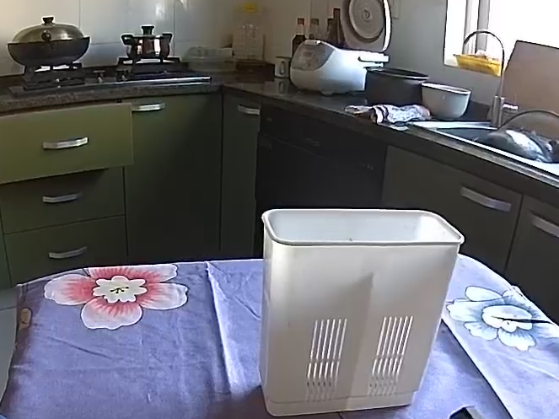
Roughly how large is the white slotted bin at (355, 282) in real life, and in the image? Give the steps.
True span ≈ 16.2 cm
Edges: (358, 408), (363, 210)
Apparent span = √((363 − 358)² + (408 − 210)²) = 198 px
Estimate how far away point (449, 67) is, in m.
1.581
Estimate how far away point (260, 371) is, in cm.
43.2
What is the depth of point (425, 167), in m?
1.101
